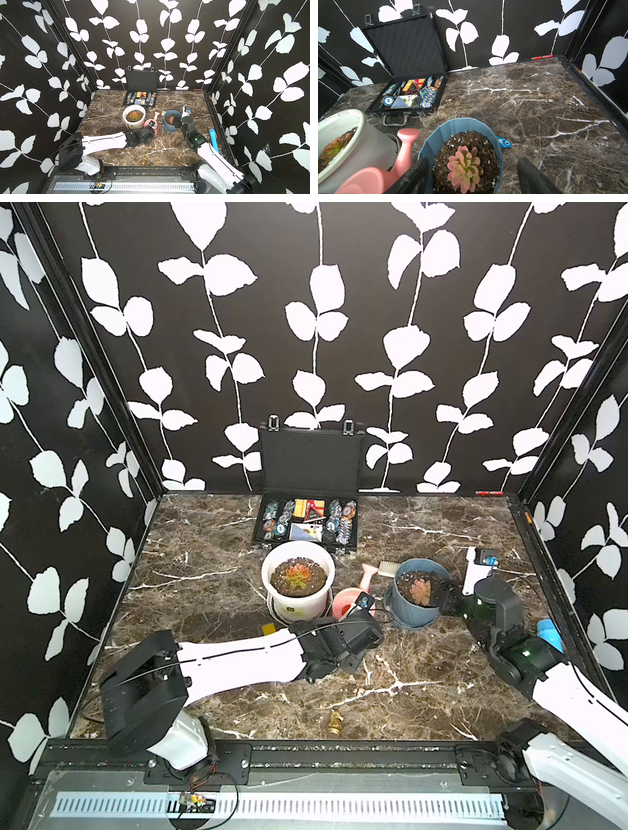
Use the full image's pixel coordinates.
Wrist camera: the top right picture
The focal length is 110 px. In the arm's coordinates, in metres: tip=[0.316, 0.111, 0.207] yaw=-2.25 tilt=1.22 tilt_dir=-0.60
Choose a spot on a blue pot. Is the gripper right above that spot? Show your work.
Blue pot: at (428, 146)
Where the gripper would land: (485, 182)
Error right in the image ≈ -0.095 m
Error up in the image ≈ 0.048 m
Image right, in the arm's axes = (cos(yaw), sin(yaw)) = (cos(-2.25), sin(-2.25)) = (-0.628, -0.778)
Image up, in the arm's axes = (-sin(yaw), cos(yaw)) = (0.778, -0.628)
Move = error right × image right + error up × image up = -0.095 × (-0.628, -0.778) + 0.048 × (0.778, -0.628) = (0.097, 0.044) m
New position = tip + move = (0.316, 0.111) + (0.097, 0.044) = (0.413, 0.155) m
Length of the move = √(0.097² + 0.044²) = 0.107 m
Lined up (within 0.02 m)? 0.107 ≥ 0.02, so no
